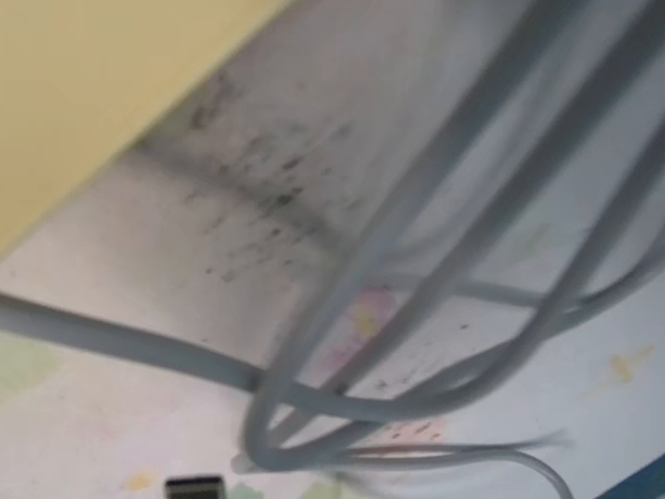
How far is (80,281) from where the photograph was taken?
0.087 m

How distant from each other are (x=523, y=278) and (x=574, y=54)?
0.055 m

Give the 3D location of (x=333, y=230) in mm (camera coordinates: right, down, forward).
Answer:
(-1, -3, 112)

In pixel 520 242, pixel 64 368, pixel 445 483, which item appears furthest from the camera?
pixel 445 483

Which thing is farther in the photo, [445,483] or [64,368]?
[445,483]

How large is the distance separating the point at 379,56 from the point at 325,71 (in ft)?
0.033

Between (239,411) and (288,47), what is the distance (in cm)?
8.2

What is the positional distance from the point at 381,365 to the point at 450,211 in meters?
0.044

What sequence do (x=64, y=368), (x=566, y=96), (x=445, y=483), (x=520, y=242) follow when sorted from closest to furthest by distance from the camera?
(x=64, y=368) < (x=566, y=96) < (x=520, y=242) < (x=445, y=483)

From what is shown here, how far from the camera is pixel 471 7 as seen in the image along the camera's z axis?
102mm

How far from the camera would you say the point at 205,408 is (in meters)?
0.121

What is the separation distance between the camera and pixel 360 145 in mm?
104

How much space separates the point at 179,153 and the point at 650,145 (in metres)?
0.113

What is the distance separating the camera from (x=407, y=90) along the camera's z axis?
0.104 m

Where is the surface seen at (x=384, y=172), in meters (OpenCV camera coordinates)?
(0.009, -0.014, 0.110)

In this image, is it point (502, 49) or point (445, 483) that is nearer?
point (502, 49)

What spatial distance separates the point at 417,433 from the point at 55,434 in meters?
0.118

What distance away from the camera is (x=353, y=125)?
101 millimetres

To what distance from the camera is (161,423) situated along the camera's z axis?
0.116 metres

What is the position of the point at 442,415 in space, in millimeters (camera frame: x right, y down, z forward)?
(35, 52, 176)

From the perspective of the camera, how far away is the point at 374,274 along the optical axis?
122mm

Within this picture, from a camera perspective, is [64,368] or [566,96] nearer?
[64,368]

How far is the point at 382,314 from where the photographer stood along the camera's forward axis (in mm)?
133
